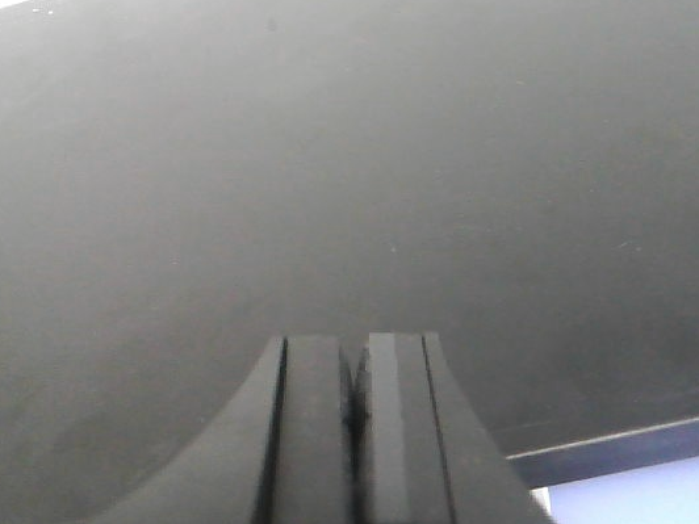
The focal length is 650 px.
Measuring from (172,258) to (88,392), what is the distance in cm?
8.4

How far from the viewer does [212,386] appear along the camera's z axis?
0.279 m

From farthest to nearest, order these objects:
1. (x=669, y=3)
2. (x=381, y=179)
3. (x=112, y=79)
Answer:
(x=112, y=79) > (x=669, y=3) > (x=381, y=179)

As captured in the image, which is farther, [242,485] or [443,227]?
[443,227]

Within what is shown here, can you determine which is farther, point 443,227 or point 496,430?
point 443,227

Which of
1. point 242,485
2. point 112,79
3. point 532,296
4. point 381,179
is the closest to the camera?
point 242,485

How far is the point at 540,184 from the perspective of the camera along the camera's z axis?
32.0 cm

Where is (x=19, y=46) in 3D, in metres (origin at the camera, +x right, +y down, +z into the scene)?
(-0.347, -0.227, 0.675)

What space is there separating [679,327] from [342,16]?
388 millimetres

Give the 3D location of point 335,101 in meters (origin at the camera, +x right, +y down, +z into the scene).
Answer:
(-0.009, -0.108, 0.429)

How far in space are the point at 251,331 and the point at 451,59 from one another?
0.804 ft

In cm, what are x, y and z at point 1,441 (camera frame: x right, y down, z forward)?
(-14.8, 7.6, 28.6)

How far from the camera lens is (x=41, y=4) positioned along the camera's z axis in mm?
761

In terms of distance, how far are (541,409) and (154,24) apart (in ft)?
1.813

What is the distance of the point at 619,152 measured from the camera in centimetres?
32.3

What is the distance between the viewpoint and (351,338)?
27.8 cm

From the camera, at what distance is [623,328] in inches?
9.91

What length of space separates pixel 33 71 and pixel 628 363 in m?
0.591

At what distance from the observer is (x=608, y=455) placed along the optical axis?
0.733 feet

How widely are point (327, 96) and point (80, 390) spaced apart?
245 mm

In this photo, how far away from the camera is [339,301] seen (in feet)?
0.973

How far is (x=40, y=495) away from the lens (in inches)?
10.27
